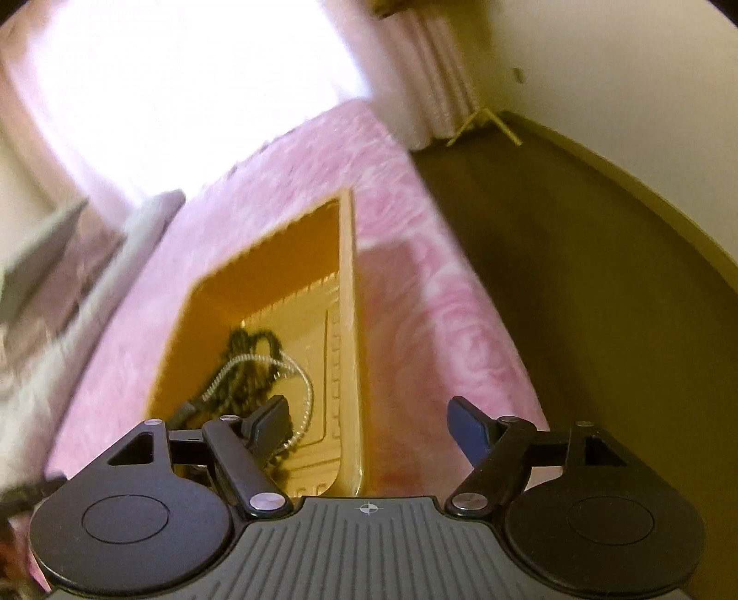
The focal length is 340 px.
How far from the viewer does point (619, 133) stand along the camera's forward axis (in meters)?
0.839

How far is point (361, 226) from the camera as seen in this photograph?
364mm

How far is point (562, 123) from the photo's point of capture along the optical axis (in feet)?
3.870

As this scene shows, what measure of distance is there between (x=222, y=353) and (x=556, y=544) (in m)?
0.333

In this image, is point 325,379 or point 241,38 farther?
point 241,38

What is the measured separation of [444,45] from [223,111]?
1.195m

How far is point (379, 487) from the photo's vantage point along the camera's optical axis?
0.560 feet

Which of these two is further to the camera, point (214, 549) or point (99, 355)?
point (99, 355)

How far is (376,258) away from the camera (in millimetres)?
310

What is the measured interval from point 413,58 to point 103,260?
1.663m

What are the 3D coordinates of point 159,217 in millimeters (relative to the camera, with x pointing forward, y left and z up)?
(1062, 773, 373)

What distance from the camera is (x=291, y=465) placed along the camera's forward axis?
20.9cm

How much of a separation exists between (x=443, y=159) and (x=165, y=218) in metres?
1.404

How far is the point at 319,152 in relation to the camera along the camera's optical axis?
2.358 feet

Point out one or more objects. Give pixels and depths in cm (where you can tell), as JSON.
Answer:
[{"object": "ribbed yellow plastic tray", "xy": [347, 296], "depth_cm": 18.6}, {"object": "thin pearl-like strand", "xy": [295, 393]}]

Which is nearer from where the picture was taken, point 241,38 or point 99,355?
point 99,355

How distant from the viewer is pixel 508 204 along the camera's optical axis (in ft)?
4.038

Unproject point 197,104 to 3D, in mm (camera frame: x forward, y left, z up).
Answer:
(1394, 908, 1136)
